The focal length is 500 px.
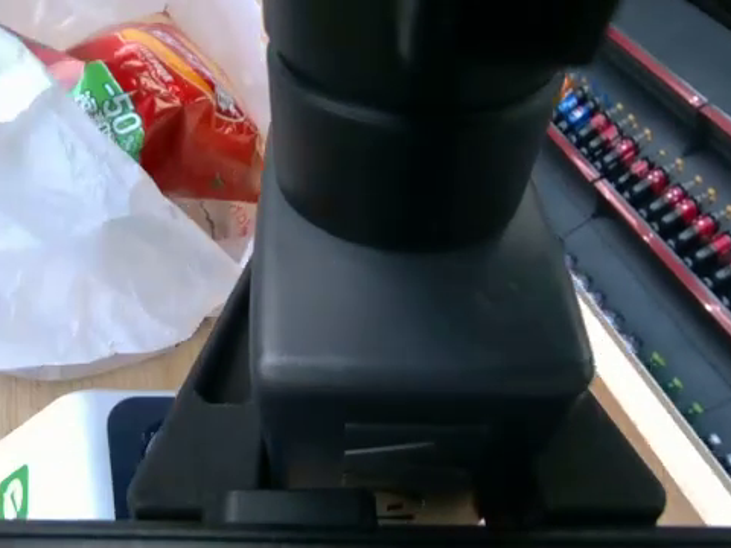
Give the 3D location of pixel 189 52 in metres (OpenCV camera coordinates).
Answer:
(-0.102, -0.129, 0.281)

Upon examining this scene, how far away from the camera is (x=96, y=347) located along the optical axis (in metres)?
0.14

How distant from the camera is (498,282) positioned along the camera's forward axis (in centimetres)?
6.8

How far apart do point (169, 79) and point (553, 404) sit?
0.24 metres

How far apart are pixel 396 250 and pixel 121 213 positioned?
96 mm

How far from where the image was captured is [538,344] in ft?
0.21

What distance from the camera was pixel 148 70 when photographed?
0.759ft

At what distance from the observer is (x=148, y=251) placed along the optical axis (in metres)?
0.14

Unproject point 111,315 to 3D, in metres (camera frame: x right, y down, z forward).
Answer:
(-0.073, 0.012, 0.137)

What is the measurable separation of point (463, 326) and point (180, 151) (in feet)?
0.76

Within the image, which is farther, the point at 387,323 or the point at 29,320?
the point at 29,320

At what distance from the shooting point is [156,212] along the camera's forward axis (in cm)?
13.7

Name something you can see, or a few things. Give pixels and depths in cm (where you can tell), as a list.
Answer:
- crisps (174, 130): 24.2 cm
- white scanner (44, 472)

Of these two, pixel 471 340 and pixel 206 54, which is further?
pixel 206 54

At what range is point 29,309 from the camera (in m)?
0.12

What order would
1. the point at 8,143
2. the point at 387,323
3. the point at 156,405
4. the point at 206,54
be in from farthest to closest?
the point at 206,54 > the point at 156,405 > the point at 8,143 > the point at 387,323

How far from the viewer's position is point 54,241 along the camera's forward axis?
0.404ft

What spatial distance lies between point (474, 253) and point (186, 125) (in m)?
0.22
